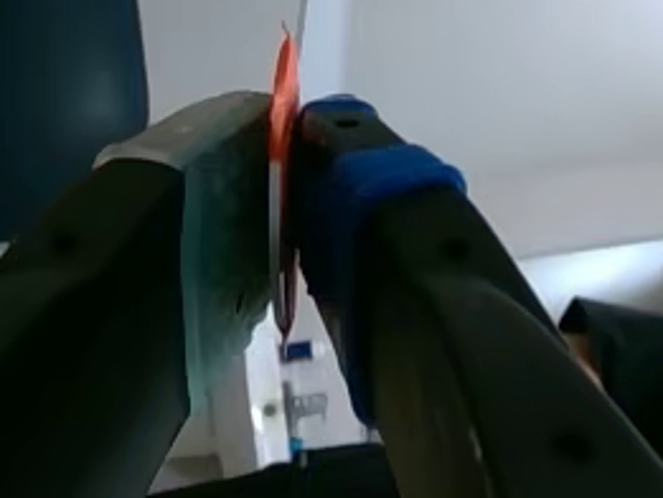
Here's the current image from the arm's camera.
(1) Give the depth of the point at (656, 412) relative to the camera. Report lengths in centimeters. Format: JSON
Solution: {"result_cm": 90.9}
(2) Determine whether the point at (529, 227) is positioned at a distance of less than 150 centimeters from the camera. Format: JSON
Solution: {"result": false}
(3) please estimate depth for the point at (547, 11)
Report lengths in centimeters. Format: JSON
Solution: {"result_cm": 188.2}
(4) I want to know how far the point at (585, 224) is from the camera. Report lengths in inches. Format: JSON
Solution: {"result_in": 108.8}
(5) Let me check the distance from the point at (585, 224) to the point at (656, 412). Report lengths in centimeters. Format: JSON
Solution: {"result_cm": 191.4}
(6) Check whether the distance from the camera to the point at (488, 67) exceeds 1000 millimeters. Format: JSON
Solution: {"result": true}
